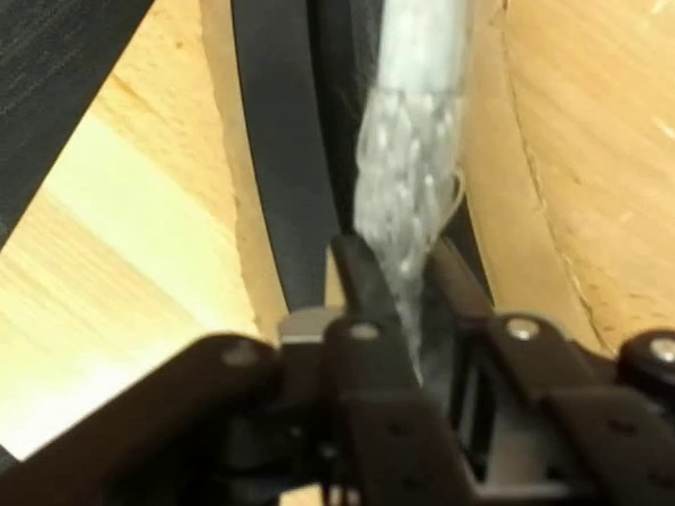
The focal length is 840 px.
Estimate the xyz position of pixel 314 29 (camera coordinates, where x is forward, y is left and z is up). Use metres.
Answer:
(0.264, 0.008, 0.070)

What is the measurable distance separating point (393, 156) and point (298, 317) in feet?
0.131

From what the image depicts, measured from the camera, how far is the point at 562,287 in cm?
27.5

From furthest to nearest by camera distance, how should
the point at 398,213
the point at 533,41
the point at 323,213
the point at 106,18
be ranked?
the point at 106,18, the point at 533,41, the point at 323,213, the point at 398,213

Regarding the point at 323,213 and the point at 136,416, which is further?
the point at 323,213

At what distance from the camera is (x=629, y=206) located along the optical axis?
0.317 meters

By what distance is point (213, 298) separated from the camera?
359 millimetres

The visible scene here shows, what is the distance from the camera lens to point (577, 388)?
11.1cm

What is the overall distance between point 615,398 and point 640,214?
22.5 centimetres

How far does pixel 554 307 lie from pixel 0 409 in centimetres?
26.7

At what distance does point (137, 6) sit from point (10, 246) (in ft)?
3.121

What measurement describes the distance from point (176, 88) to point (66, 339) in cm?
12.8

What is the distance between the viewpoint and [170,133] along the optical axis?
0.350 meters

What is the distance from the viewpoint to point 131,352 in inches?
14.65

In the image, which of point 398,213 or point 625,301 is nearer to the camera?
point 398,213

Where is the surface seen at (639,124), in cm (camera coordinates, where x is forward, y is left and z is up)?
(31.1, -10.7, 4.6)

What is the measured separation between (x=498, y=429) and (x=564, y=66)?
21.2 cm

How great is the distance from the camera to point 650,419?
10.2cm

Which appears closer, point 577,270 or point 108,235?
point 577,270

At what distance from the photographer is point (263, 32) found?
0.263m

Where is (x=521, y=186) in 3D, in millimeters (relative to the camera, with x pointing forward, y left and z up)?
(273, -58, 21)

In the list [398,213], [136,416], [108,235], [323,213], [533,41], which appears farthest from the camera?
[108,235]

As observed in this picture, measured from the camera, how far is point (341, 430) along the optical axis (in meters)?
0.097
